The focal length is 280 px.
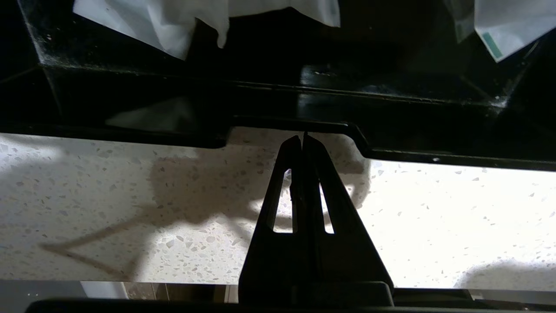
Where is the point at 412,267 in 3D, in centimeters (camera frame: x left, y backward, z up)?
(-9.9, -20.4, -7.8)

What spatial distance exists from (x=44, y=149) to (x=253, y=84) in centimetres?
11.2

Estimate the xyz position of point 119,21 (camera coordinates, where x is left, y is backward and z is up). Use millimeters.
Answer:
(61, -107, 54)

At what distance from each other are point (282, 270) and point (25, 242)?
190 mm

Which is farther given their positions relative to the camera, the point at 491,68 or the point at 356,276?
the point at 491,68

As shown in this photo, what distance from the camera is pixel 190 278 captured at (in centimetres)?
20.2

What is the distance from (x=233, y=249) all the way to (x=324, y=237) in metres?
0.118

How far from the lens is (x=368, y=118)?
0.108 metres

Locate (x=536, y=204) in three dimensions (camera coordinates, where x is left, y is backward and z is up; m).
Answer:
(-0.167, -0.180, -0.028)

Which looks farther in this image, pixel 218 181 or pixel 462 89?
pixel 218 181

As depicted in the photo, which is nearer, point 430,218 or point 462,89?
point 462,89

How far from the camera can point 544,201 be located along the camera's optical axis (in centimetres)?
17.9

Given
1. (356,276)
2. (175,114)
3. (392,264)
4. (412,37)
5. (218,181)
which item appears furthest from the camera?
(392,264)

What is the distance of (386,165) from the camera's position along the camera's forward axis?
15.7 cm

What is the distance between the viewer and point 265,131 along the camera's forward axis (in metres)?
0.141

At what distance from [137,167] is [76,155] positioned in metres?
0.030

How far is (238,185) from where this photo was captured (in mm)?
159

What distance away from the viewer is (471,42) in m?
0.117

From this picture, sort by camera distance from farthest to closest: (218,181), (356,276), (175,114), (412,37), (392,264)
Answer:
(392,264) > (218,181) > (412,37) > (175,114) > (356,276)

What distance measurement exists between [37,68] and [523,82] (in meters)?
0.210

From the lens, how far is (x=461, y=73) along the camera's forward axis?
0.124m

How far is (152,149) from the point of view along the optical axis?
14.4cm

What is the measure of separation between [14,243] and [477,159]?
25.1 centimetres
